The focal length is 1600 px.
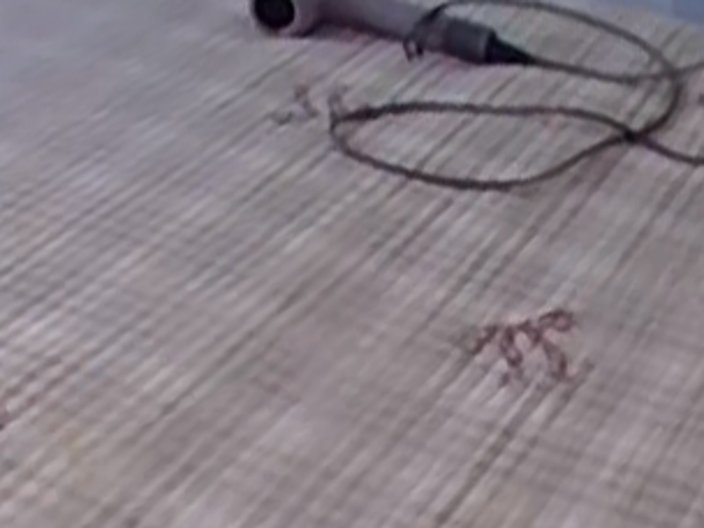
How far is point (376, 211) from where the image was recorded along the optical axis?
1247mm

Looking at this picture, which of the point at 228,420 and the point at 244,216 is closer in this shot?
the point at 228,420

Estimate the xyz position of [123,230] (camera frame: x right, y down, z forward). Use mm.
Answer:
(-169, -25, 1182)

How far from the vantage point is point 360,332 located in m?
1.106

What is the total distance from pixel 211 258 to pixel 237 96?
0.290m

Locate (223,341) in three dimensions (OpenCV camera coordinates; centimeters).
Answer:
(-8.7, 5.2, 108.1)

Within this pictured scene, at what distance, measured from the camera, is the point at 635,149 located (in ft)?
4.478

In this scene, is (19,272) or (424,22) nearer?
(19,272)

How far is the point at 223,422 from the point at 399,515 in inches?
5.28

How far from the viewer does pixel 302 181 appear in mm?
1279

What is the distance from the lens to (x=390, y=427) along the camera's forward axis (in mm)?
1019

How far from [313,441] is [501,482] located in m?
0.118

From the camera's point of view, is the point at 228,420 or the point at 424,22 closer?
the point at 228,420

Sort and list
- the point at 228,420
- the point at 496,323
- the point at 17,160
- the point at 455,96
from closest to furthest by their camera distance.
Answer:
the point at 228,420
the point at 496,323
the point at 17,160
the point at 455,96

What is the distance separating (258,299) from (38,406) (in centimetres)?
18.4

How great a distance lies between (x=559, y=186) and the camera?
130.5cm

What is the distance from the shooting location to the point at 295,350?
1.081m

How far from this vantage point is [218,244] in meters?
1.175

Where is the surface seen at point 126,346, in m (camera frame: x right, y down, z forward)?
(-0.152, 0.055, 1.072)

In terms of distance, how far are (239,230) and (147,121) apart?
0.565ft

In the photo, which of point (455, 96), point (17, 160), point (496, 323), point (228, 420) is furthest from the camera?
point (455, 96)

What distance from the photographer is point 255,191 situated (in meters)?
1.249

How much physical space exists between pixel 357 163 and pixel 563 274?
222mm
